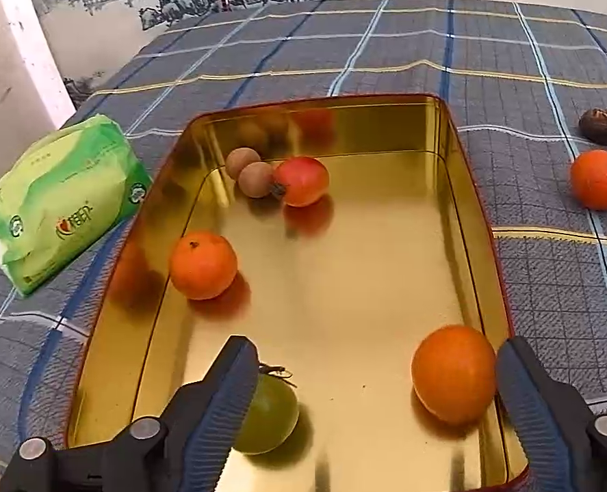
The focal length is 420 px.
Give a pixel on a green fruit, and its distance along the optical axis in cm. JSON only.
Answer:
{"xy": [269, 413], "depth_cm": 15.6}

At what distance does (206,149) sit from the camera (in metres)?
0.295

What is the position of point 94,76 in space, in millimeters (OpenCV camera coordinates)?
(-528, -401, 884)

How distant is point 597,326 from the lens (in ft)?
0.574

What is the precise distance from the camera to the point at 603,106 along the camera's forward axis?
0.301 meters

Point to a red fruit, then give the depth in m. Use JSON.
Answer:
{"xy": [301, 181], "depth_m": 0.253}

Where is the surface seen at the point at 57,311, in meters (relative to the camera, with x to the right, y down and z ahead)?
(-0.151, 0.039, 0.221)

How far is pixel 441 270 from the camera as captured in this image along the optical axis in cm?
22.0

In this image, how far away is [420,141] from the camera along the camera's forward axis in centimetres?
28.3

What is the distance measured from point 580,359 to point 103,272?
0.274 metres

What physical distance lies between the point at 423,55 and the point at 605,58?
23.4 centimetres

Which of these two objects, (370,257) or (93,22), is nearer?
(370,257)

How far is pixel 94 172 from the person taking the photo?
26.9cm

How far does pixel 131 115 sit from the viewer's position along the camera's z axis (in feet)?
1.391

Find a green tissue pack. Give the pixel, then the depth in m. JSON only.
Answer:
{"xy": [63, 203], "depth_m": 0.255}

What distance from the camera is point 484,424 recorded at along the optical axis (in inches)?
6.28

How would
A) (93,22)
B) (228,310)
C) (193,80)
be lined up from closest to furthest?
(228,310) < (193,80) < (93,22)

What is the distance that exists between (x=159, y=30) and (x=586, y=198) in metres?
0.871

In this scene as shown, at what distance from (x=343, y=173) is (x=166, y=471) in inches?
9.59

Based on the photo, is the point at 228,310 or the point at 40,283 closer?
the point at 228,310
